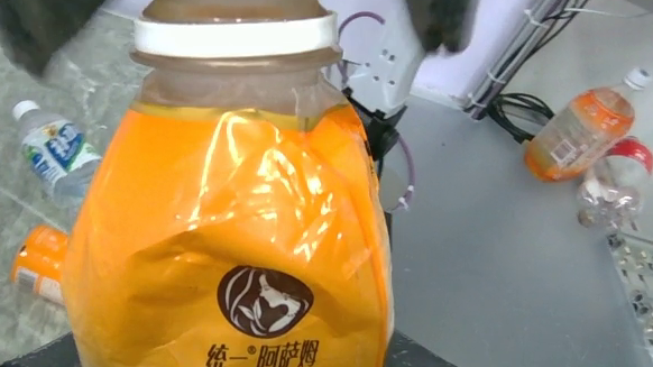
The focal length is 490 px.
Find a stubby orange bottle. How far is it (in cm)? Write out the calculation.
Pixel: (589, 125)
Opposite edges: (571, 101), (610, 146)
Size in the image = √((610 - 571)² + (146 - 101)²) = 60 px
Physical size ≈ 9.1 cm
Depth = focal length × physical size / size in the image = 490 × 9.1 / 60 = 74.3 cm
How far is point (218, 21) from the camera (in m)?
0.060
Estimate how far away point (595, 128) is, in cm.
73.0
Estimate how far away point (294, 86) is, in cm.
6.4
